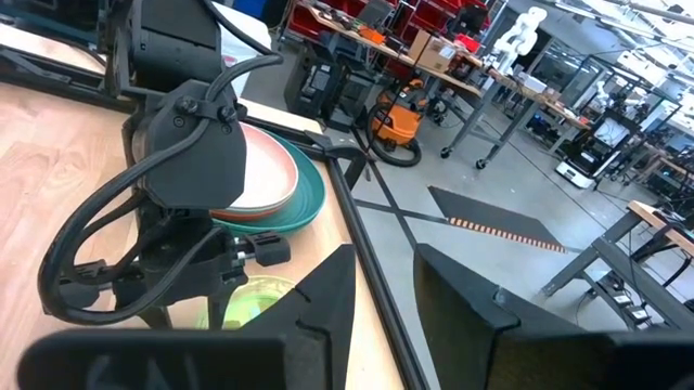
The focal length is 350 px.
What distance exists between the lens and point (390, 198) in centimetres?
257.1

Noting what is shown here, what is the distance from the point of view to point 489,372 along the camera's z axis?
61mm

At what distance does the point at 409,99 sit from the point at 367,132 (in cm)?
48.0

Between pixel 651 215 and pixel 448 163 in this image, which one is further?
pixel 448 163

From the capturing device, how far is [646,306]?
2.237m

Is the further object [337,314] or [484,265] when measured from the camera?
[484,265]

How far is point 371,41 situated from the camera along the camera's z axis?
290.6 centimetres

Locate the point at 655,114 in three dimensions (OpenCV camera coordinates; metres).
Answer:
(4.351, -1.184, 4.916)

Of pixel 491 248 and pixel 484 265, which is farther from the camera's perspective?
pixel 491 248

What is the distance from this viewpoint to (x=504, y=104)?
557.6 centimetres

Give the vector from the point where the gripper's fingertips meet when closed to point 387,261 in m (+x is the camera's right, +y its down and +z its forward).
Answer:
(0.210, 0.340, 1.863)

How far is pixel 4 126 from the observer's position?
429 mm

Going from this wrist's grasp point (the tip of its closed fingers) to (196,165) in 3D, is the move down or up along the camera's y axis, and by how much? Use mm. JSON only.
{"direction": "up", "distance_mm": 37}

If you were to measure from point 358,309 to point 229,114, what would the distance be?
325 mm

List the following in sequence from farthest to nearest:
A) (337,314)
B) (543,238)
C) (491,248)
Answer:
(543,238), (491,248), (337,314)

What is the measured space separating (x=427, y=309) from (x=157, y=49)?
0.687 ft

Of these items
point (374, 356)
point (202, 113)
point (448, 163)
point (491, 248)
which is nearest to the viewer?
point (202, 113)

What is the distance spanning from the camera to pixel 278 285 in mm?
424

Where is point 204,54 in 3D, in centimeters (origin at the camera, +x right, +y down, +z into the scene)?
(-9.0, -8.9, 21.8)

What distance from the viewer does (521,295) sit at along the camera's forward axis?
2.327 metres

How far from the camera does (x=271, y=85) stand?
3182 millimetres

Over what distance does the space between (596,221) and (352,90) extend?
3.631m

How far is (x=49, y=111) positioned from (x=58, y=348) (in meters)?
0.608

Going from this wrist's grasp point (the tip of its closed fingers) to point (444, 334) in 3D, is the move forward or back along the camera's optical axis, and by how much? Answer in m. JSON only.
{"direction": "back", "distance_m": 0.028}

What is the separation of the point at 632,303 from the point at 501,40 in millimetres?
2345

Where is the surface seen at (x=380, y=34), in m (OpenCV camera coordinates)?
(0.272, -1.409, 3.006)

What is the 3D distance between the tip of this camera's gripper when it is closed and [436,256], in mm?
20
